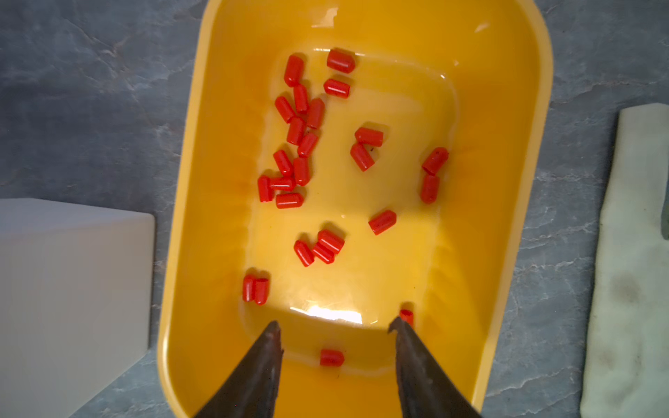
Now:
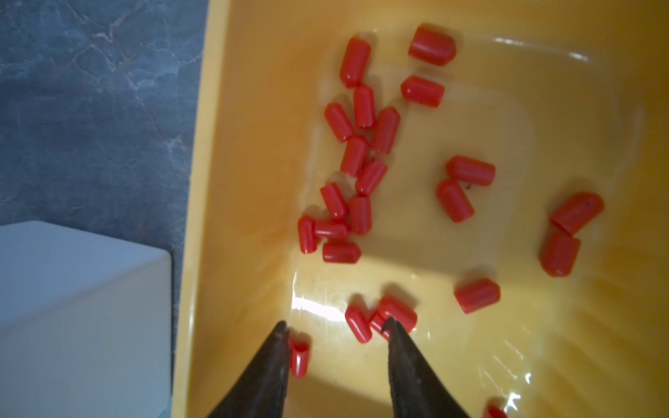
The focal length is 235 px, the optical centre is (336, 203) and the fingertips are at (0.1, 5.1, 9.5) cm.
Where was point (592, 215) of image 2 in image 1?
[443, 160]
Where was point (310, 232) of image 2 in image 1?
[266, 186]
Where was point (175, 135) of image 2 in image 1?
[163, 123]
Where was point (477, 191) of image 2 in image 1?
[376, 151]
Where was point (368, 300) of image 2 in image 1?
[311, 236]
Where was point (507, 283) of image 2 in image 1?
[401, 211]
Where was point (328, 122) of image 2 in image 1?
[277, 109]
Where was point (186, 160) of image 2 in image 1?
[171, 141]
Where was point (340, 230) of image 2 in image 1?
[288, 183]
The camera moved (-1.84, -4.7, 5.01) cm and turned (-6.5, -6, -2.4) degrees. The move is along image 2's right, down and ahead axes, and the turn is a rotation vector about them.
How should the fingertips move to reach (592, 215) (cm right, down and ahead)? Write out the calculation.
Same point in image 1: (443, 160)
Lens distortion: small
With the camera's turn undone = (443, 160) rotated by (6.5, 6, 2.4) degrees = (480, 134)
Parallax in x = 480 − 592 = -112 px
Pixels from centre = 480 − 336 = 144 px
Depth = (focal length × move right − pixels from centre × move ahead) / parallax = (235 × (-1.84) − 144 × 5.01) / (-112) = (-432.4 − 721.44) / (-112) = -1153.84 / (-112) = 10.3 cm
Right of the camera = (x − centre x) × depth / focal length = (592 − 336) × 10.3 / 235 = 11.2 cm
Down from the camera = (y − centre y) × depth / focal length = (215 − 203) × 10.3 / 235 = 0.5 cm
From the fingertips = (right, down, depth) − fingertips = (11.2, 0.5, 10.3) − (0.1, 5.1, 9.5) = (11.1, -4.6, 0.8) cm
Between the fingers? no
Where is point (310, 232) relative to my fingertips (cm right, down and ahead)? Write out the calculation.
Same point in image 1: (266, 186)
Lens distortion: small
With the camera's turn undone = (266, 186) rotated by (6.5, 6, 2.4) degrees = (293, 157)
Parallax in y = 157 − 232 = -75 px
Pixels from centre = 157 − 203 = -46 px
Depth = (focal length × move down − pixels from centre × move ahead) / parallax = (235 × (-4.7) − (-46) × 5.01) / (-75) = (-1104.5 − (-230.46)) / (-75) = -874.04 / (-75) = 11.7 cm
Right of the camera = (x − centre x) × depth / focal length = (310 − 336) × 11.7 / 235 = -1.3 cm
Down from the camera = (y − centre y) × depth / focal length = (232 − 203) × 11.7 / 235 = 1.4 cm
From the fingertips = (right, down, depth) − fingertips = (-1.3, 1.4, 11.7) − (0.1, 5.1, 9.5) = (-1.4, -3.7, 2.2) cm
Between the fingers? no
